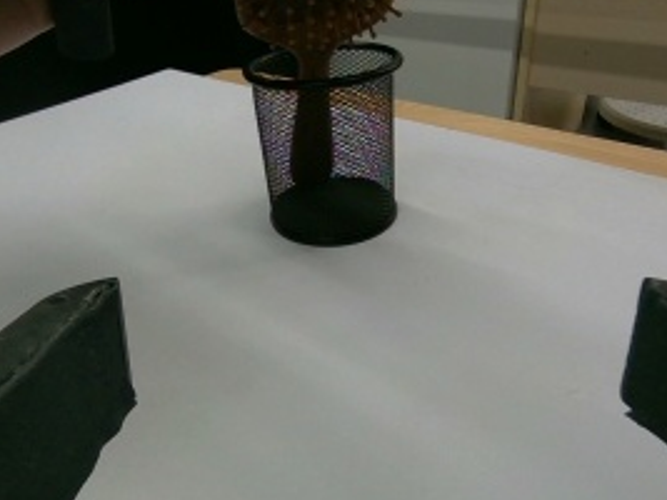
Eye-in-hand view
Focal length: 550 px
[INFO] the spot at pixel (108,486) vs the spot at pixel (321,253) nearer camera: the spot at pixel (108,486)
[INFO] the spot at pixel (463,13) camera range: 145.3 centimeters
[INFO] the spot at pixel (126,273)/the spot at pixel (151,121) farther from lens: the spot at pixel (151,121)
